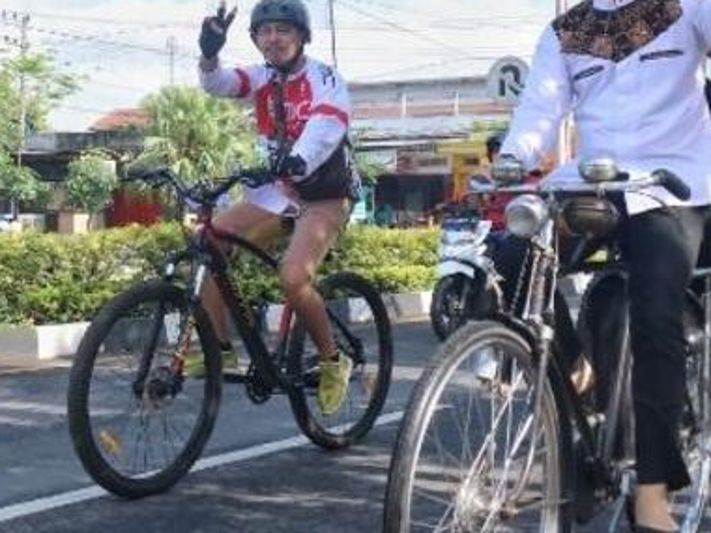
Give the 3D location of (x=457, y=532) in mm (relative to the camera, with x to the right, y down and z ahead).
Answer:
(217, 564, 2806)

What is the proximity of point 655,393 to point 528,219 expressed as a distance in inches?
27.0

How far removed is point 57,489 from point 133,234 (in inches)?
283

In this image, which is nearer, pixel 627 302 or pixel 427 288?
pixel 627 302

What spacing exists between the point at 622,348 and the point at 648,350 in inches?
2.8

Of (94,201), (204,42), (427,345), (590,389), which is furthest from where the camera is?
(94,201)

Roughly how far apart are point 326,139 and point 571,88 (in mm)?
1455

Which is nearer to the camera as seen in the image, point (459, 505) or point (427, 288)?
point (459, 505)

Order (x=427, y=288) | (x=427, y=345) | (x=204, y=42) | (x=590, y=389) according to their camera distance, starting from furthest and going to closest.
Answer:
(x=427, y=288) > (x=427, y=345) > (x=204, y=42) > (x=590, y=389)

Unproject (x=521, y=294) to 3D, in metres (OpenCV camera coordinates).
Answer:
(0.39, 0.07, 3.07)

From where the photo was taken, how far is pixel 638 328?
133 inches

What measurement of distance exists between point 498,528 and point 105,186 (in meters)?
42.1

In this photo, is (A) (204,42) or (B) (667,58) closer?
(B) (667,58)

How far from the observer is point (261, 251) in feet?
17.2

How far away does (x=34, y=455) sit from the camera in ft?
18.6

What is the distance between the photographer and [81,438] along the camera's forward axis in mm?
4547

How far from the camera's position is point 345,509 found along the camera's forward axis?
15.2 feet

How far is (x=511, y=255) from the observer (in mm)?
3158

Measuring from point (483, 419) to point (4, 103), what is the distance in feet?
158

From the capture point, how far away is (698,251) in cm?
370

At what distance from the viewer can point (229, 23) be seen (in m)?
4.95

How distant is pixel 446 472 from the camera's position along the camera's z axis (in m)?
2.77

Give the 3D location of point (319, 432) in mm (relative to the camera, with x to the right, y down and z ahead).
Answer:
(-153, 707, 5642)
